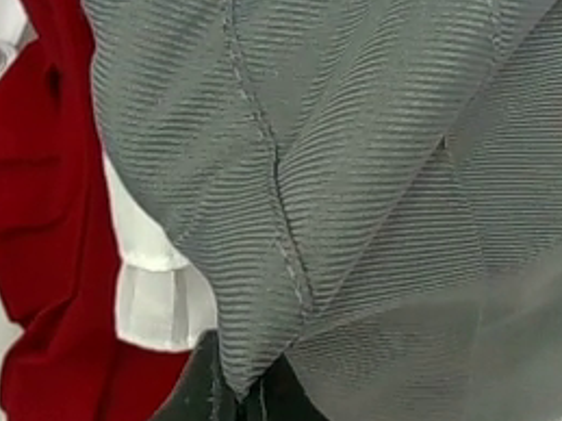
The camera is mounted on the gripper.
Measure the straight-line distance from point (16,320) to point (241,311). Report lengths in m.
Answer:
0.499 metres
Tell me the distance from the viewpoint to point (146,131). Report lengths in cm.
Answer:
13.0 centimetres
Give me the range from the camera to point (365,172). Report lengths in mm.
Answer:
123 millimetres
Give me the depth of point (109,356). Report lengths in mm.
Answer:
532 millimetres
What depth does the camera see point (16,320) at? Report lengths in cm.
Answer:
58.3 centimetres
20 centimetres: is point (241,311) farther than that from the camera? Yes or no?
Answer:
No
